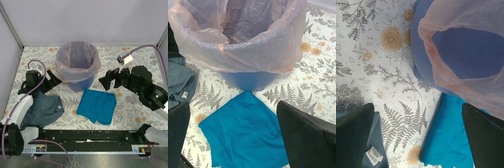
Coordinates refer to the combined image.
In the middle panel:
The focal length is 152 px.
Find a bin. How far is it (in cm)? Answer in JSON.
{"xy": [248, 79], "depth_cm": 39.0}
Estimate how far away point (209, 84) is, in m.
0.54
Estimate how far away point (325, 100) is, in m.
0.43
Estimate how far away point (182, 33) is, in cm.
27.1
